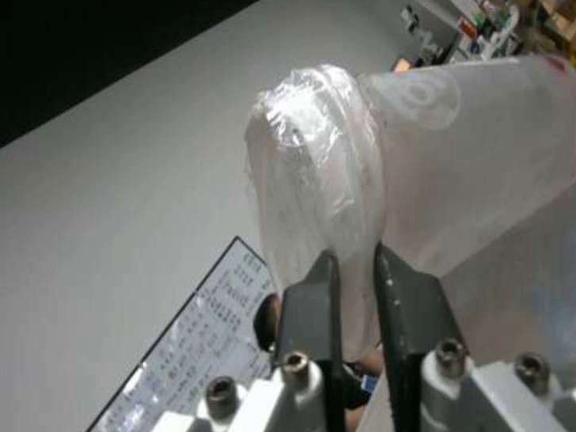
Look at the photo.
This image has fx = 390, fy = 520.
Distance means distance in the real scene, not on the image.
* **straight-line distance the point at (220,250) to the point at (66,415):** 4.0 ft
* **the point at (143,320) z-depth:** 8.3 ft
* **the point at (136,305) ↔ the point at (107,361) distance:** 1.0 ft
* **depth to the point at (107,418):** 7.2 ft
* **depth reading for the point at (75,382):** 7.4 ft
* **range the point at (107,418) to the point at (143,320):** 1.6 ft
